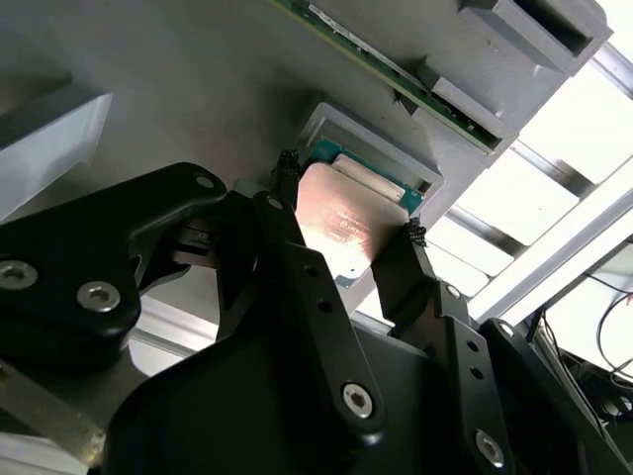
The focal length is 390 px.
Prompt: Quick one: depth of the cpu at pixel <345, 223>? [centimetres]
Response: 14.4 centimetres.

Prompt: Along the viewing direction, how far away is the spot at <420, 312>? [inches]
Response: 4.7 inches.

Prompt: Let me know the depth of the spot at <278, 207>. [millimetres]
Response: 110 millimetres.

